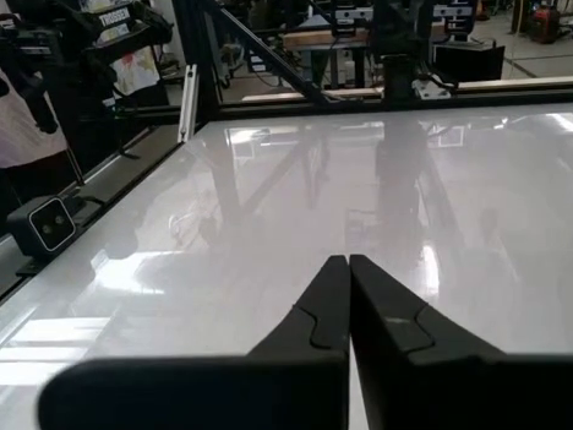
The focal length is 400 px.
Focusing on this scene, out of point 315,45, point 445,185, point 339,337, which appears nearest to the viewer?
point 339,337

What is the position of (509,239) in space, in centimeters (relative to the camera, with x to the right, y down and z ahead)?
(20.0, 2.2, 34.3)

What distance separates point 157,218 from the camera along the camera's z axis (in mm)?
460

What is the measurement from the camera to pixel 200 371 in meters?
0.035

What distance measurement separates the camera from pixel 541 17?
4634mm

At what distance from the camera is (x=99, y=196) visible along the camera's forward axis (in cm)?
51.8

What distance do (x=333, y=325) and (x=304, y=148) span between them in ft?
1.760

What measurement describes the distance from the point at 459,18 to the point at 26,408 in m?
0.660

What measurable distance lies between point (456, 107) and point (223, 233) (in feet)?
1.600

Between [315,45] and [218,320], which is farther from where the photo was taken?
[315,45]

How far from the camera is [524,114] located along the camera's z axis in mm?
607

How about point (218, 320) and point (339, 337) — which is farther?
point (218, 320)

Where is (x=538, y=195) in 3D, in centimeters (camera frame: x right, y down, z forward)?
(26.4, -2.0, 39.9)

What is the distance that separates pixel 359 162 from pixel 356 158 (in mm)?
15

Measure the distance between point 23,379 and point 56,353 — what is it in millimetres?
24

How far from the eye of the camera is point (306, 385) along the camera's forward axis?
0.035 m

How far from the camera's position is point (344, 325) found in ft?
0.221

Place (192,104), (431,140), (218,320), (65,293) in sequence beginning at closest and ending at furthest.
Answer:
(218,320), (65,293), (431,140), (192,104)

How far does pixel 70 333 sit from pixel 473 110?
0.650 m

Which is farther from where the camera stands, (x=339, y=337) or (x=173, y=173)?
(x=173, y=173)

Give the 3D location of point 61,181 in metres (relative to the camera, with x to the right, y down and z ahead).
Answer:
(-1.435, -0.212, 2.615)

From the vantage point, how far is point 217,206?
1.534 feet

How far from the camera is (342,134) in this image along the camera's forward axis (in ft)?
2.065
